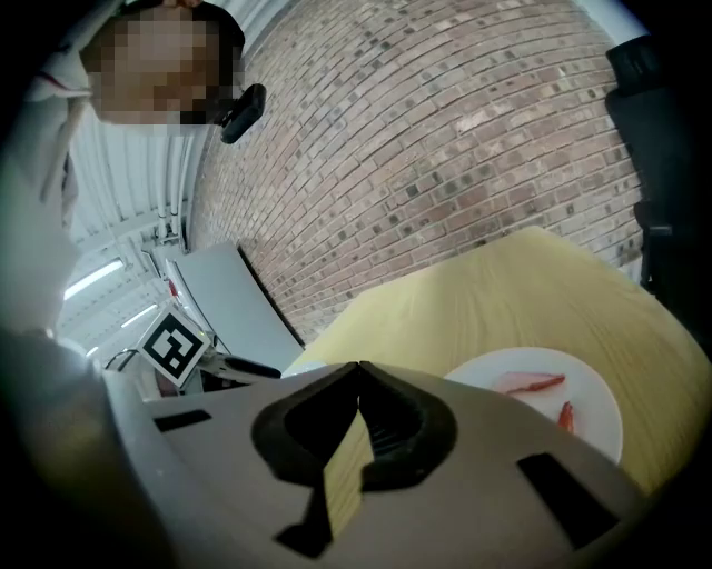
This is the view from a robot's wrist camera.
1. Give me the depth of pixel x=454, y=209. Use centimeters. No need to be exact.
54 cm.
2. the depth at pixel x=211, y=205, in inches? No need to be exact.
51 in.
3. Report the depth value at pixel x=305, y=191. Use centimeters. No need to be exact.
79 cm.
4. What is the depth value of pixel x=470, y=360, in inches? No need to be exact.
5 in.
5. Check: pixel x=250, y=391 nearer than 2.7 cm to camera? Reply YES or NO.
NO.
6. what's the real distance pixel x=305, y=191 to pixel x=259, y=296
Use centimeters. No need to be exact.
96 cm.
